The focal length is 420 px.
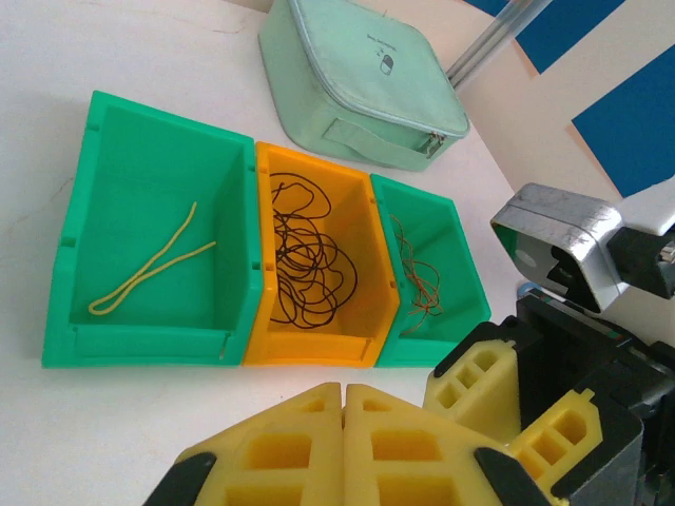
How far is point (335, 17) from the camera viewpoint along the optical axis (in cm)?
51.2

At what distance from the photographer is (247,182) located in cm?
32.2

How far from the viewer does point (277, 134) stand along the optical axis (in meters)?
0.487

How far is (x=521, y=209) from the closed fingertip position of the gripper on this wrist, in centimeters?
10.7

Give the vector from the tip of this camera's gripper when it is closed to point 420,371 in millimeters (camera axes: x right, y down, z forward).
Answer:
(84, 89, 337)

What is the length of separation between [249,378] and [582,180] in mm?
694

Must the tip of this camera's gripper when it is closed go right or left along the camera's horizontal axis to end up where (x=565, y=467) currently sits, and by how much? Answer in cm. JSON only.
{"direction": "right", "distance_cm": 7.5}

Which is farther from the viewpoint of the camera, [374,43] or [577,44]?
[577,44]

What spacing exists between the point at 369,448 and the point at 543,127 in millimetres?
862

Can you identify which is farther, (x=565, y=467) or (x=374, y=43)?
(x=374, y=43)

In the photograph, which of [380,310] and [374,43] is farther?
[374,43]

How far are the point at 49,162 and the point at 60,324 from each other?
0.530 feet

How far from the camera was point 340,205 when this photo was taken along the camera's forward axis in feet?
1.381

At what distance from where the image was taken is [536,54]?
30.91 inches

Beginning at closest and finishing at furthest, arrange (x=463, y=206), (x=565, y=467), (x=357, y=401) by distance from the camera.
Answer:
1. (x=357, y=401)
2. (x=565, y=467)
3. (x=463, y=206)

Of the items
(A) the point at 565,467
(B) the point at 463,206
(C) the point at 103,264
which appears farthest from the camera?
(B) the point at 463,206

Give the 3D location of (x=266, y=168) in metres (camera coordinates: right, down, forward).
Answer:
(-0.059, -0.069, 0.339)

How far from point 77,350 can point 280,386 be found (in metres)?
0.153

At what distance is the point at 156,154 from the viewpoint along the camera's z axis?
1.086 ft

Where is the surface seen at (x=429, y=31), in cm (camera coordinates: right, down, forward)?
(17.2, -41.6, 77.3)

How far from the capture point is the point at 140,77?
415 mm

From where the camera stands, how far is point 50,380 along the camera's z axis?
0.852 ft

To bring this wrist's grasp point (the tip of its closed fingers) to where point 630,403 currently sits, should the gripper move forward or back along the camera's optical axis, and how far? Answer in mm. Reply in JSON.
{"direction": "forward", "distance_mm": 48}

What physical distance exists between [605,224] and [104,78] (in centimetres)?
43.2

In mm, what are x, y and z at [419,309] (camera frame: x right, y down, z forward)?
(89, 63, 458)

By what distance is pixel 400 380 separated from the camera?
412mm

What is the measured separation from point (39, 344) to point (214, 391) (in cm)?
11.9
